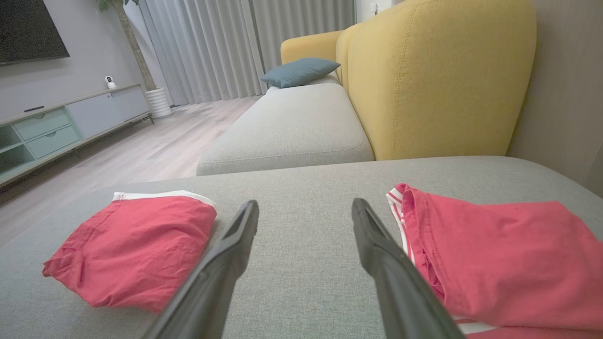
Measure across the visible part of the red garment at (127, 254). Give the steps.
Physical span ≈ 15.6 cm
Endpoints: (90, 304), (174, 192)
Span in the image = √((174 − 90)² + (304 − 192)²) = 140 px
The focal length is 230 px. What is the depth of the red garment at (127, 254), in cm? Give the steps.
Depth = focal length × physical span ÷ span in the image = 230 × 15.6 ÷ 140 = 25.6 cm
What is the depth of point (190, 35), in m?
3.343
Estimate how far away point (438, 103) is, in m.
0.507
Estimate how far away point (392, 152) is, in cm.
60.4
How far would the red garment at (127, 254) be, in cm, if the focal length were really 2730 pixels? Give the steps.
Depth = focal length × physical span ÷ span in the image = 2730 × 15.6 ÷ 140 = 304.2 cm
